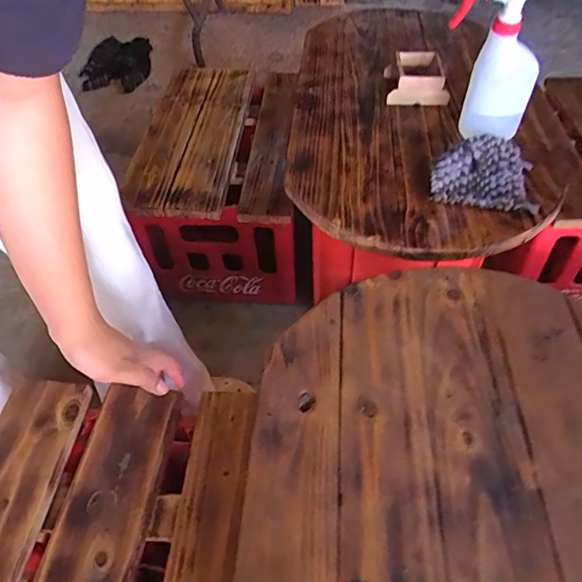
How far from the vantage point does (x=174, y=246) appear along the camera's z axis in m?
0.82

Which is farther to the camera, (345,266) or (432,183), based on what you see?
(345,266)

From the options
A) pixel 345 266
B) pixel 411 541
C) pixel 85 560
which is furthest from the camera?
pixel 345 266

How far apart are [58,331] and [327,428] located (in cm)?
25.8

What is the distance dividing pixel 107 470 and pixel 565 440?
1.408ft

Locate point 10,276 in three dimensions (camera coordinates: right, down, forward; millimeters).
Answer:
(-577, -31, 973)

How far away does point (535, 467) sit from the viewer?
1.251ft

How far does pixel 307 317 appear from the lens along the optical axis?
481 mm

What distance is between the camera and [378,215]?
1.871ft

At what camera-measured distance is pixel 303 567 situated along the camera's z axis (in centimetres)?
35.7

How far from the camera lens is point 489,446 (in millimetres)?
398

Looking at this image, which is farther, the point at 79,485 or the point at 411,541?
the point at 79,485

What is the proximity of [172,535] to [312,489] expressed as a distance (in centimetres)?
16.5

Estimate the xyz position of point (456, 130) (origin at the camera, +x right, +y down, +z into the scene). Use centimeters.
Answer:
(23.7, -23.0, 64.5)

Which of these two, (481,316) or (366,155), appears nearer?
(481,316)

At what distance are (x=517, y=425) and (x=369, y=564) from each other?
0.559 ft

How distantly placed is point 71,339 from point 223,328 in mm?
502

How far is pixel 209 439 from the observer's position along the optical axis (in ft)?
1.67

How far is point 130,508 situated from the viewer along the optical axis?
1.539ft

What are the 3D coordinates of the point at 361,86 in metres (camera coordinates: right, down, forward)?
(0.113, -0.329, 0.727)

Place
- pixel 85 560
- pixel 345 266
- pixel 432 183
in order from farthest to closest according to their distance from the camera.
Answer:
pixel 345 266
pixel 432 183
pixel 85 560

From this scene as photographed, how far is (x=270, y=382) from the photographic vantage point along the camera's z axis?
443mm

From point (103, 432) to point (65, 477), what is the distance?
57mm
